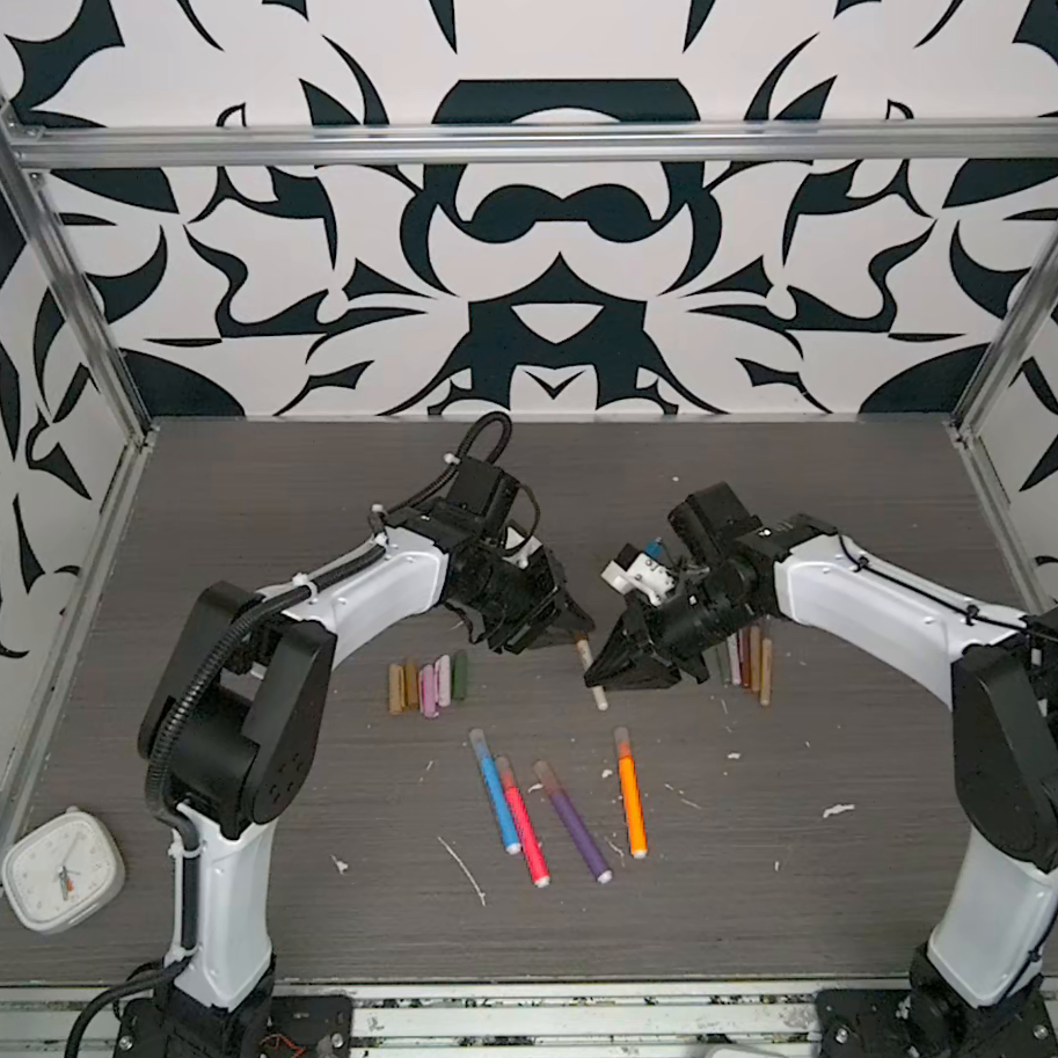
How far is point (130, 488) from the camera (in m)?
1.212
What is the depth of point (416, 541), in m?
0.698
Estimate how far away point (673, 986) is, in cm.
78.4
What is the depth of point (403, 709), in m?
0.952
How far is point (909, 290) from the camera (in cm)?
111.7
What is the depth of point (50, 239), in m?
1.023
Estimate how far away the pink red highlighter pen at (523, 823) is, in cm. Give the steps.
Opposite edges: (502, 761), (544, 885)
Actual size ≈ 12.4 cm
Apparent size = √((544 − 502)² + (885 − 761)²) = 131 px
Focal length ≈ 880 px
Distance = focal length × actual size ÷ apparent size = 880 × 12.4 ÷ 131 = 83.3 cm
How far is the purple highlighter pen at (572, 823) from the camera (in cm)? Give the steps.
Opposite edges: (536, 761), (608, 885)
Actual size ≈ 13.6 cm
Apparent size = √((608 − 536)² + (885 − 761)²) = 143 px
Distance = focal length × actual size ÷ apparent size = 880 × 13.6 ÷ 143 = 83.7 cm
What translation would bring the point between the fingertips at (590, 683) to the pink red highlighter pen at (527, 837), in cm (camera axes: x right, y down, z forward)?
-6.1, 15.1, 0.1
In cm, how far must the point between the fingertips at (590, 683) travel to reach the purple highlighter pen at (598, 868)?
17.6
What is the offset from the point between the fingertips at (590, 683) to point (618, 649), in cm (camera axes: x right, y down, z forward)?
2.6, -3.5, -1.1
